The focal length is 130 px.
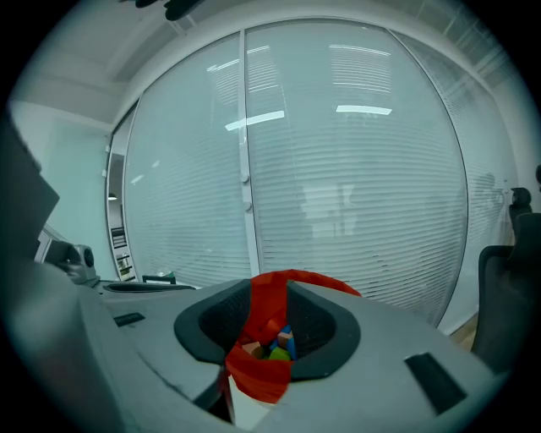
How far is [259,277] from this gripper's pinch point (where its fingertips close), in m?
0.10

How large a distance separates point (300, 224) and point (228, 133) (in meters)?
0.44

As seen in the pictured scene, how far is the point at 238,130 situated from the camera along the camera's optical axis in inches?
16.13

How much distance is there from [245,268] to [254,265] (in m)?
0.06

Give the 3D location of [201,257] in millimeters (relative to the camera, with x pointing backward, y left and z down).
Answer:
(-499, 303, 179)

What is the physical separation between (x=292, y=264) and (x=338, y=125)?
19.59 inches

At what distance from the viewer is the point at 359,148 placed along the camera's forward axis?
1.114 ft

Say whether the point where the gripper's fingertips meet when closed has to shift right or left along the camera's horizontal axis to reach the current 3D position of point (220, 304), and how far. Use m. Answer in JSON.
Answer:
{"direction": "left", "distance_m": 0.025}

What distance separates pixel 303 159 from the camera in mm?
385

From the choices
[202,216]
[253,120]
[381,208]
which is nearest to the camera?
[381,208]

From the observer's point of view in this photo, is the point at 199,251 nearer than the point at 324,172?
No

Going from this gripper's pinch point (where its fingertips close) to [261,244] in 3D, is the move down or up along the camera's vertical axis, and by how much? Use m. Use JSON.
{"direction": "down", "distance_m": 0.046}

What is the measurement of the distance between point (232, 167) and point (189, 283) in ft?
1.92

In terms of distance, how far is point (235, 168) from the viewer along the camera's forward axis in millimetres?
440

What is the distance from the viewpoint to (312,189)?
1.267 feet

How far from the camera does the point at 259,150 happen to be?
0.41m

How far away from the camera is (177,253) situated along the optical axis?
1.742 feet

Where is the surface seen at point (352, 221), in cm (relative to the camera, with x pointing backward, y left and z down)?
(-36.5, -25.5, 1.8)

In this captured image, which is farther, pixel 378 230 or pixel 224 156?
pixel 224 156

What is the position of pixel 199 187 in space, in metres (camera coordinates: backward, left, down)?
(-0.477, 0.294, -0.119)

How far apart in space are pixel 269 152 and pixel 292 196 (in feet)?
0.56

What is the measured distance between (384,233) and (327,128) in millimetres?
397

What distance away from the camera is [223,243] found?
0.47 meters

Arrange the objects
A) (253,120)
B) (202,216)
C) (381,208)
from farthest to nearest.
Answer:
1. (202,216)
2. (253,120)
3. (381,208)

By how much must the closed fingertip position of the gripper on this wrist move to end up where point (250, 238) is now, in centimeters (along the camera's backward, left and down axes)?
(-31.6, 6.4, 2.1)

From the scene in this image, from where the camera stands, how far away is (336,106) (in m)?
0.34
